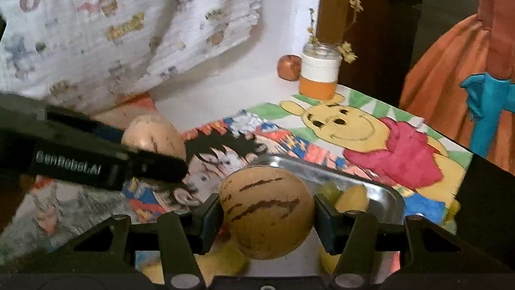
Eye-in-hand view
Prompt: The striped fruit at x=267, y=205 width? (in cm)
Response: ~4 centimeters

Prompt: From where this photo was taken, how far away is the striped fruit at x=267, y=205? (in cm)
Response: ~11 centimeters

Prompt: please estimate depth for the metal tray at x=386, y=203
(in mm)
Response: ~309 millimeters

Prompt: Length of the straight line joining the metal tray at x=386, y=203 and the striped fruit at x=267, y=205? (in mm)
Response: ~248 millimeters

